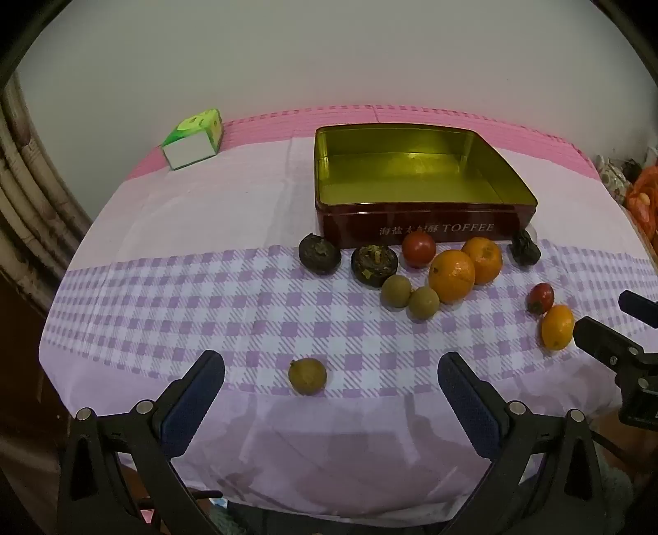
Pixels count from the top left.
Estimate the width of the dark wrinkled fruit at pixel (318, 255): is it above 9 cm?
[A] Yes
[B] No
Answer: B
The green tissue box at pixel (193, 142) stays put; if you carried the dark wrinkled fruit at pixel (318, 255) there, would you move it right or left across the image?
[A] left
[B] right
Answer: A
The tomato at pixel (419, 247) is the goal; which way does the green tissue box at pixel (193, 142) move relative to the camera: farther or closer?
[A] farther
[B] closer
Answer: B
To bring the tomato at pixel (419, 247) to the dark wrinkled fruit at pixel (318, 255), is the motion to the right or to the left in the image?
[A] right
[B] left
Answer: B
In image coordinates, is the green tissue box at pixel (193, 142) located right or left of the gold tin tray at pixel (385, 181)?
[A] right
[B] left
Answer: B
